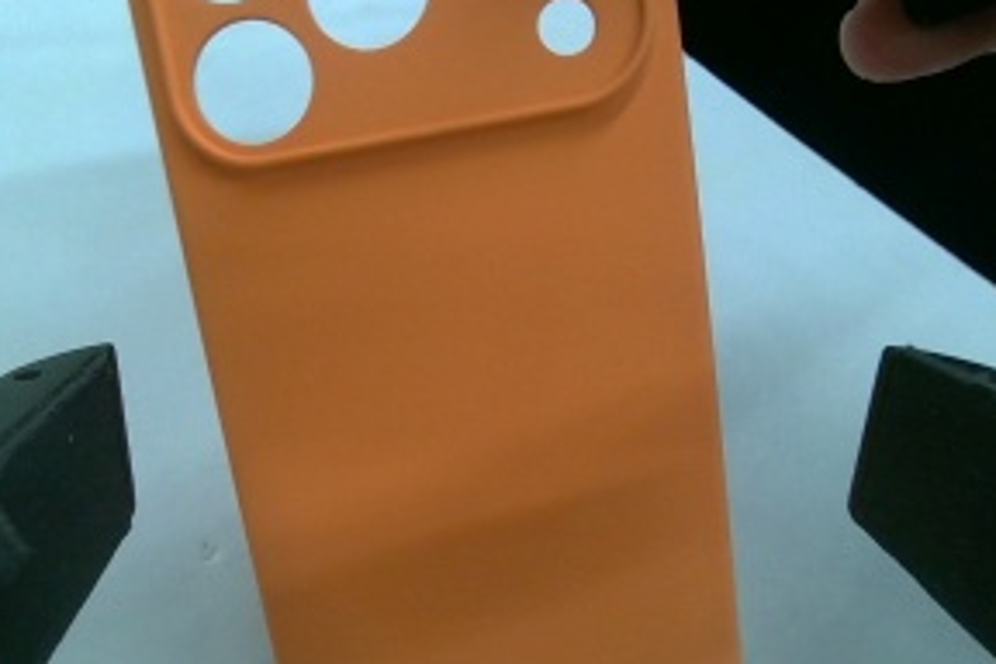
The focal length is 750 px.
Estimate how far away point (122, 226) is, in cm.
23.4
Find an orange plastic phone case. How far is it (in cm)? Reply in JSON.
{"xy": [444, 247], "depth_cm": 10.6}
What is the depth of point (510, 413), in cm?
11.1
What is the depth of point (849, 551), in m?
0.24
